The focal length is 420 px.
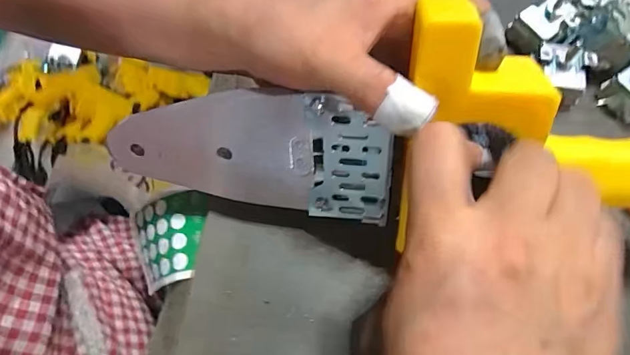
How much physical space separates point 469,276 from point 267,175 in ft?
0.448

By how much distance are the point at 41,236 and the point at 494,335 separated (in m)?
0.242

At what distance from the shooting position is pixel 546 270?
0.120 m

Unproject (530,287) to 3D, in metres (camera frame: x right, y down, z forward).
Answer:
(0.061, 0.031, 0.118)

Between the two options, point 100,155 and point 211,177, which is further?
point 100,155

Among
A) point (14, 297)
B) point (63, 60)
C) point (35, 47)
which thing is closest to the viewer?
point (14, 297)

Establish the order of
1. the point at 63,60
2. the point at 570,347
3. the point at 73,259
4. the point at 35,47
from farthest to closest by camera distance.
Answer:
1. the point at 35,47
2. the point at 63,60
3. the point at 73,259
4. the point at 570,347

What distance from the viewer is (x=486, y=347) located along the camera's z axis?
11.8 centimetres

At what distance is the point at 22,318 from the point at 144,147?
0.110 metres

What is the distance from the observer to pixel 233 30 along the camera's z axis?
7.95 inches

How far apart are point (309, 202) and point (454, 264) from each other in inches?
4.85

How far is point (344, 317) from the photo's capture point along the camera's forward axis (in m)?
0.237

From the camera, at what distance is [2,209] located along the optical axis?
20.9 centimetres

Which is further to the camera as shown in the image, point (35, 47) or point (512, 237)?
point (35, 47)

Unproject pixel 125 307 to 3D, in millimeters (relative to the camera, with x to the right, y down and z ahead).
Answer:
(-144, 99, 318)

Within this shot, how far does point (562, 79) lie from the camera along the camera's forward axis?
271 mm

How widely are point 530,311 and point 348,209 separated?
0.424ft

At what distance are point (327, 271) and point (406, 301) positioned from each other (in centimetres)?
11.5

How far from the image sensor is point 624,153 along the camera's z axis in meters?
0.197

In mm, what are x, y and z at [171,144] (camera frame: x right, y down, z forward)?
(-80, -18, 232)

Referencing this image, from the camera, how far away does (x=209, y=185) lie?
24.1cm

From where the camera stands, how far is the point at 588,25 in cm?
27.9

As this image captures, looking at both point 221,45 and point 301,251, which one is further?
point 301,251
